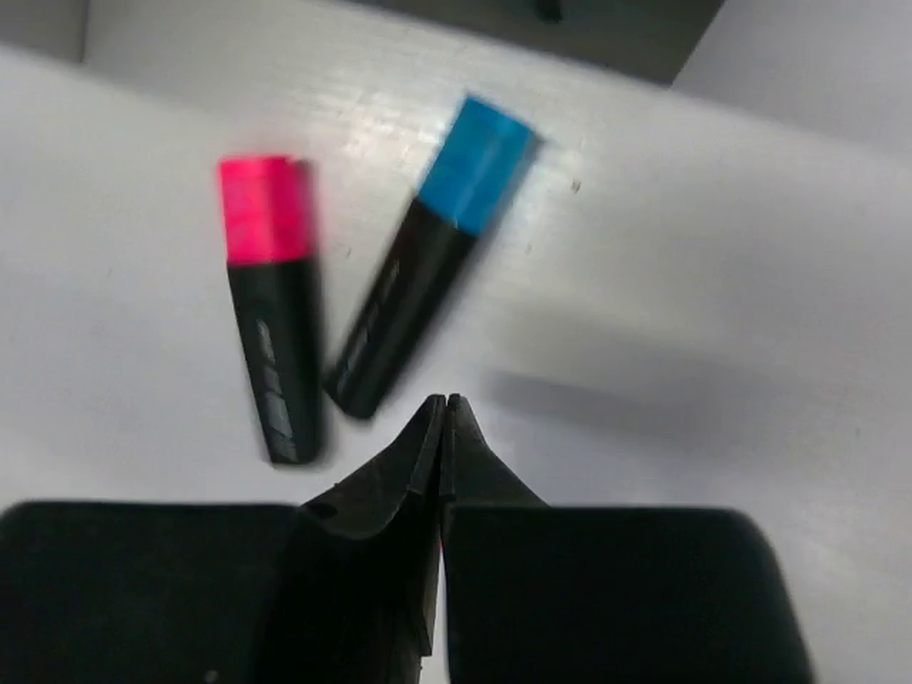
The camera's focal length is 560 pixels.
[request] Find the distance between the blue-capped highlighter @ x=482, y=153 and the camera. Measure in cm. Round it. Answer in a sentence.
[reply] The blue-capped highlighter @ x=482, y=153 sits 15 centimeters from the camera.
[request] Does the pink-capped highlighter @ x=267, y=195 appear on the left or right relative to the tool tip? Answer in a sentence.
[reply] From the hand's current position, the pink-capped highlighter @ x=267, y=195 is to the left.
[request] The blue-capped highlighter @ x=482, y=153, left or right of the fingertips, and how much? Measure in cm. Round it. Answer in a sentence.
[reply] The left/right displacement of the blue-capped highlighter @ x=482, y=153 relative to the tool tip is 1 centimeter to the right.
[request] Robot, how far forward along the tool axis is the pink-capped highlighter @ x=267, y=195 from your fingertips? Measure in cm. Round it. Answer in a sentence.
[reply] Moving straight along its axis, the tool tip reaches the level of the pink-capped highlighter @ x=267, y=195 after 6 centimeters.
